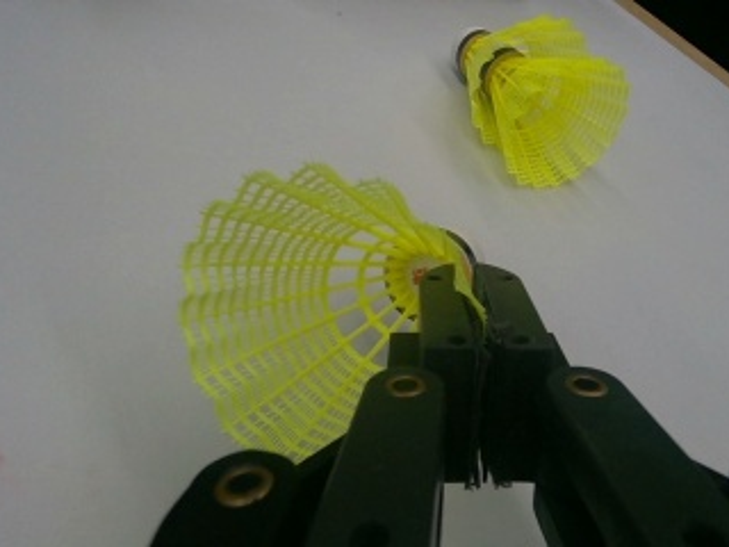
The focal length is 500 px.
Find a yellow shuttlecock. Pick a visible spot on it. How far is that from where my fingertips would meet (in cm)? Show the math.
Where the fingertips would meet: pixel (462, 302), depth ≈ 11.2 cm
Yellow shuttlecock: pixel (550, 92), depth ≈ 24.9 cm
Ahead = object depth − fingertip depth = 24.9 − 11.2 = 13.7 cm
Right of the fingertips ≈ 5.5 cm
Down from the fingertips ≈ -9.8 cm
Straight-line distance = √(ahead² + right² + down²) = √(13.7² + 5.5² + (-9.8)²) = 17.7 cm
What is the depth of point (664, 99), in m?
0.350
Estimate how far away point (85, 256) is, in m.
0.153
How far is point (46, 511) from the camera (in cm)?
11.2
